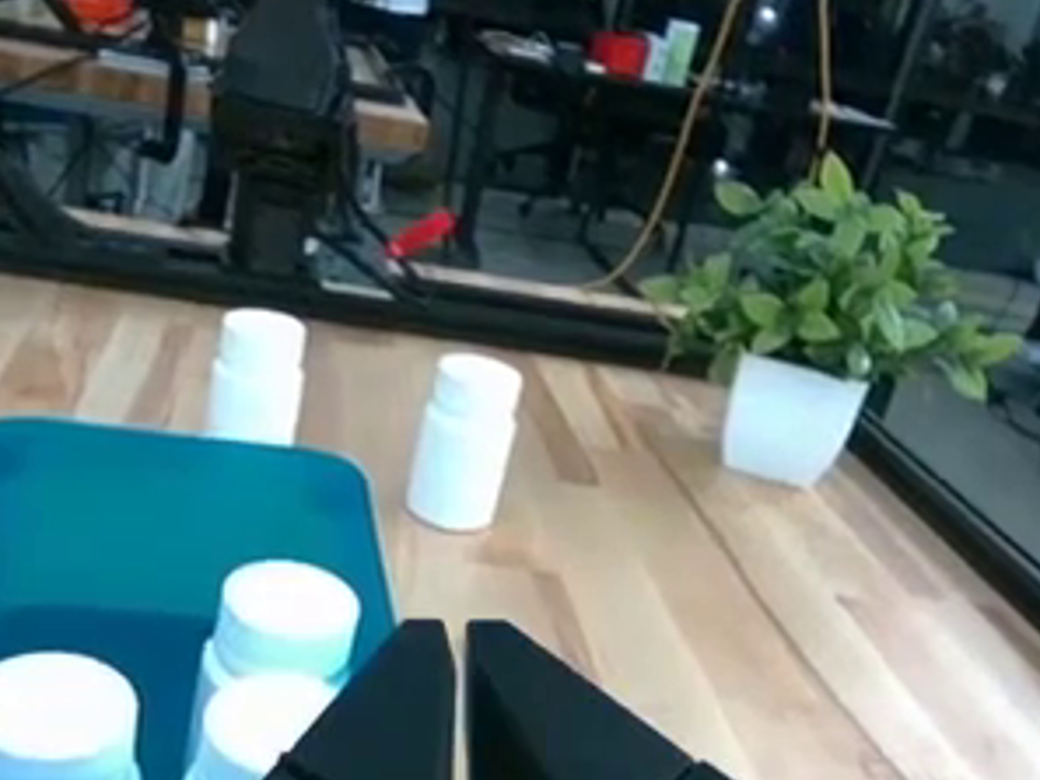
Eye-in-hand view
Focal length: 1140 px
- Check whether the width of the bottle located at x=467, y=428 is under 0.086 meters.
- Yes.
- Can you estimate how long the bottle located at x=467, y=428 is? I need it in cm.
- 7.6 centimeters.
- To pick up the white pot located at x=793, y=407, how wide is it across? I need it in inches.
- 2.4 inches.
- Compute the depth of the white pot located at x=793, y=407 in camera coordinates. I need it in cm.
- 58.5 centimeters.
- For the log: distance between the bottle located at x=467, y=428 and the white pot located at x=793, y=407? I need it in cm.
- 20.6 centimeters.
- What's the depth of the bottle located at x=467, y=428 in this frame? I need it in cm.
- 48.1 centimeters.
